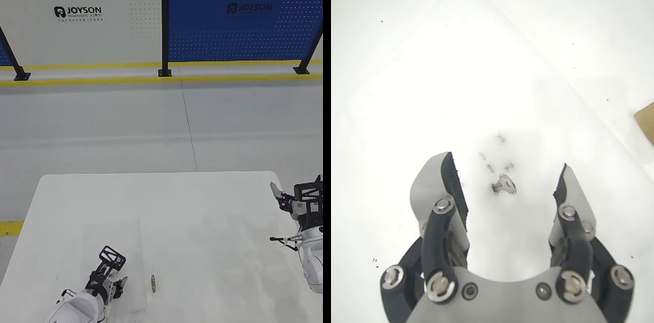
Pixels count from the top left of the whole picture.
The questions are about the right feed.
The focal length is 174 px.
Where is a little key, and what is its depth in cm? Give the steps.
Pixel: (504, 184)
Opposite edges: (497, 181), (513, 195)
Apparent size = √((513 − 497)² + (195 − 181)²) = 21 px
True size ≈ 1.9 cm
Distance from the camera = focal length × true size / apparent size = 174 × 1.9 / 21 = 15.7 cm
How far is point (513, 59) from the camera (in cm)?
16.5
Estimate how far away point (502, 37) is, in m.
0.168
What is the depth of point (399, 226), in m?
0.184
